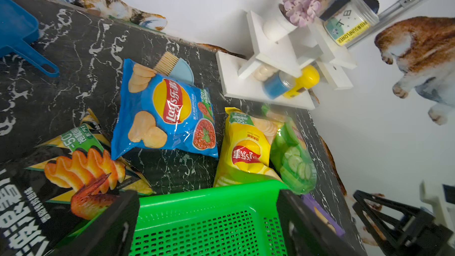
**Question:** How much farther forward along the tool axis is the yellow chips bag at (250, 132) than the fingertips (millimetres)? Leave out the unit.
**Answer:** 245

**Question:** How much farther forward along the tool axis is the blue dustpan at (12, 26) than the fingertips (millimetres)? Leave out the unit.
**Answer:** 251

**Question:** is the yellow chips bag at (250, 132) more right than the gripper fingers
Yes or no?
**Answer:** yes

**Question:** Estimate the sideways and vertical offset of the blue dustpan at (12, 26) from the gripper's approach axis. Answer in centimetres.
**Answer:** left 33.8, up 6.8

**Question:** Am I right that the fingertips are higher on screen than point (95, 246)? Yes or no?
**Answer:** yes

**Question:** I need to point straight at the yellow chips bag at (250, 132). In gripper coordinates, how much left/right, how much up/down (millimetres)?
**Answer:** right 92, down 136

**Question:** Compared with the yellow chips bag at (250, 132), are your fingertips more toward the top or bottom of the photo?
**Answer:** bottom

